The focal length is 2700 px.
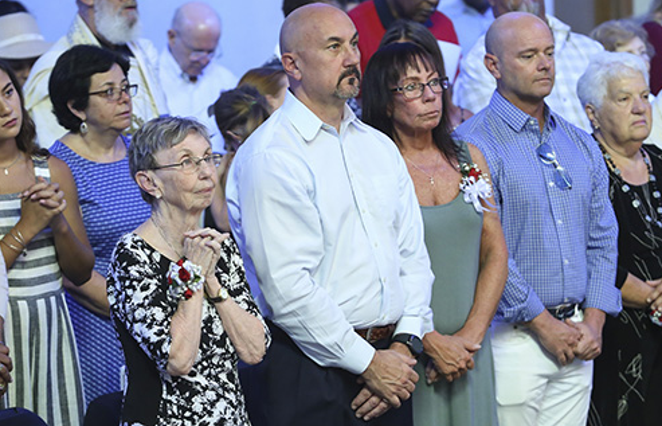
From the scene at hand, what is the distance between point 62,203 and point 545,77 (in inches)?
67.3

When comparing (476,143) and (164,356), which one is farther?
(476,143)

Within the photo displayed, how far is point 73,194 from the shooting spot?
30.3 feet

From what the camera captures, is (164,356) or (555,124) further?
(555,124)

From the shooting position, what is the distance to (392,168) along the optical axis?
8.25 m

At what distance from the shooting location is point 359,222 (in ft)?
26.3

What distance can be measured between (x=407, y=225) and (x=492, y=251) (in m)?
0.65

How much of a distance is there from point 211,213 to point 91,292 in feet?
4.93

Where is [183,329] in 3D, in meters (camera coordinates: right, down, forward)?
(-0.39, 0.31, 7.06)

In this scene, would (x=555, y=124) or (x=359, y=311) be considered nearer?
(x=359, y=311)

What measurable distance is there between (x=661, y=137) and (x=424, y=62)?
7.61ft

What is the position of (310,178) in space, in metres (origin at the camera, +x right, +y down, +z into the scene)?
(-0.06, -0.10, 7.94)

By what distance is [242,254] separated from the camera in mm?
8229

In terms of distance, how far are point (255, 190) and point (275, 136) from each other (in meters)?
0.24

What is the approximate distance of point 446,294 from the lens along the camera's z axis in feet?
28.4

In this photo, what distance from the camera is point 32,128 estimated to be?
30.3 ft

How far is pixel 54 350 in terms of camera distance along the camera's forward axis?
8.91 metres

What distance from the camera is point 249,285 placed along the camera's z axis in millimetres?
7869

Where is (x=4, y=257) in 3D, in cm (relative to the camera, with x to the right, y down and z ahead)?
(-106, 14, 876)

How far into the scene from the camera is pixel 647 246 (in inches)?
385

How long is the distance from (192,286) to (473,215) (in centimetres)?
177
